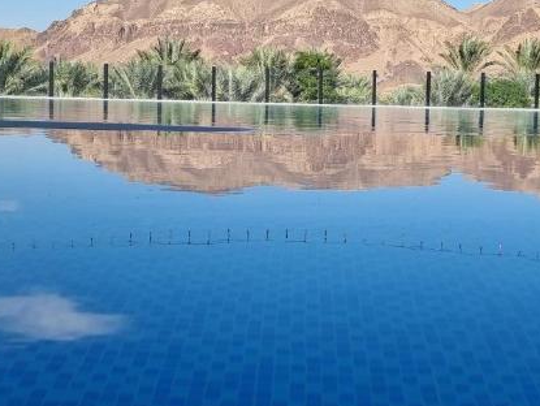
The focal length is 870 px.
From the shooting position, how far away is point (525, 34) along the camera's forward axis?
75.6 metres

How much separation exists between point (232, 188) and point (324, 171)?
1.74 m

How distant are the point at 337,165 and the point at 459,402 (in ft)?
22.9

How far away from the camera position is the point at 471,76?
29237 millimetres

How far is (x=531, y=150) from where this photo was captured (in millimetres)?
12255

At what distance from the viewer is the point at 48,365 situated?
10.6 feet

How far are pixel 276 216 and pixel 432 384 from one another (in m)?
3.38

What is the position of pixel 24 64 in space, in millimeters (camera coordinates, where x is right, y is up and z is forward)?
(-8724, 4948, 30817)

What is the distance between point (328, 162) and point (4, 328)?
22.5 ft

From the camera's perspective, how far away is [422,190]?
7852mm

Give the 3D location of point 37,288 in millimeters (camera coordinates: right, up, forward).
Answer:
(-1133, -409, 4304)

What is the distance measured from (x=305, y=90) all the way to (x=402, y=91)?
3.73 meters

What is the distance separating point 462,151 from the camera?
1198 centimetres

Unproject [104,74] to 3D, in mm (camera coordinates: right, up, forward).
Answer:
(-5435, 4244, 28527)

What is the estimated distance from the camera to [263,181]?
27.3ft

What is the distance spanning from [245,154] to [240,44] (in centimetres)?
6824

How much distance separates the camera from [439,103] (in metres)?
28.9

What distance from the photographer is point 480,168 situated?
32.1 ft
